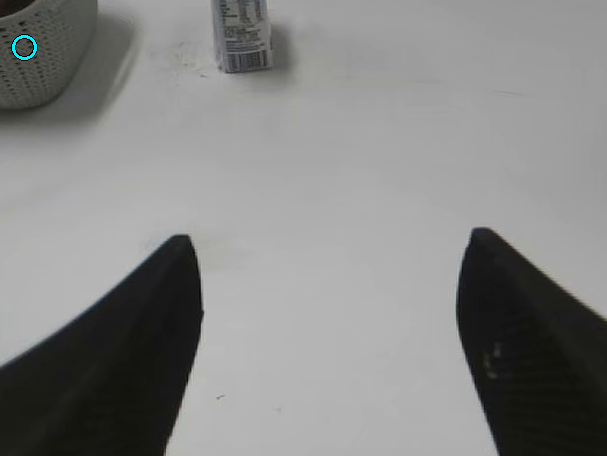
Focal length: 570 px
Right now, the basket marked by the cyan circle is thirty-four centimetres from the gripper tips.
